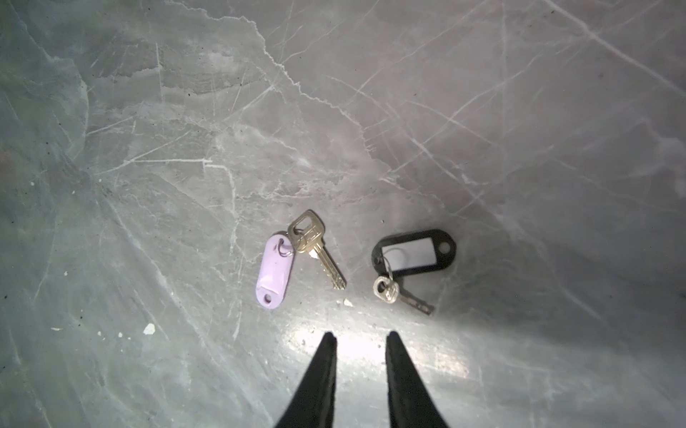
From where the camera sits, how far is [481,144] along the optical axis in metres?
0.133

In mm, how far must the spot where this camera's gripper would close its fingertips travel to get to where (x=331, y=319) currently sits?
64

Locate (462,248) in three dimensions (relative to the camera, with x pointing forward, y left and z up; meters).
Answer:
(0.134, -0.057, -0.022)

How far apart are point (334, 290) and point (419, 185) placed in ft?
0.268

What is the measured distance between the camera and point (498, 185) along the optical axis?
0.130m

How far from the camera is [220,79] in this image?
0.186 m

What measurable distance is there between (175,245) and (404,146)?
7.60 inches

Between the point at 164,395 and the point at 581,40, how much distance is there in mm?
353

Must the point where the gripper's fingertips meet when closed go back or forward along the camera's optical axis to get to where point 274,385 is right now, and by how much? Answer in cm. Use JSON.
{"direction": "back", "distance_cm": 2.7}

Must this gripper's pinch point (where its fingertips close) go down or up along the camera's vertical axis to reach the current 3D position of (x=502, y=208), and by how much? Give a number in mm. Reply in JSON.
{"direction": "up", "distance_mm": 49}

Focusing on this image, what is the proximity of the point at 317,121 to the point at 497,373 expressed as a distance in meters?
0.173

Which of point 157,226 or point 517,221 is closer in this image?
point 517,221

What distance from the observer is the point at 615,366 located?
11.4 centimetres

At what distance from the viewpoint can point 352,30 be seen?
0.157 meters

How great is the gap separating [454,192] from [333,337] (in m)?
0.096

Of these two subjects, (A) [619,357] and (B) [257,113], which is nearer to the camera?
(A) [619,357]

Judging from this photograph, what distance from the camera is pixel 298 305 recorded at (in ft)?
0.527

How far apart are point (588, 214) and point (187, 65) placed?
0.288 m

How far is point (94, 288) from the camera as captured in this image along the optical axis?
0.218 meters

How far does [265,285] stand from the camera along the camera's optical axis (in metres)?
0.166

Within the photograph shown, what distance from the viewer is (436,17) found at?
143 mm

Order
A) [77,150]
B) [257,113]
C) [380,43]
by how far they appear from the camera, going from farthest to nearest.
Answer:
[77,150] > [257,113] > [380,43]

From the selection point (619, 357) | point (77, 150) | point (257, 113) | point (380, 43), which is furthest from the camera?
point (77, 150)

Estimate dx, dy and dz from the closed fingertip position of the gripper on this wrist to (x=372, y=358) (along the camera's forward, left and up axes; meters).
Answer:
(0.051, -0.009, -0.036)

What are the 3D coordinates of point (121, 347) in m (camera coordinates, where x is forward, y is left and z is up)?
(0.206, 0.205, -0.114)

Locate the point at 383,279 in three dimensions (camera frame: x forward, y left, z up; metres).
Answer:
(0.143, -0.014, -0.041)

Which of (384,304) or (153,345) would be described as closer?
(384,304)
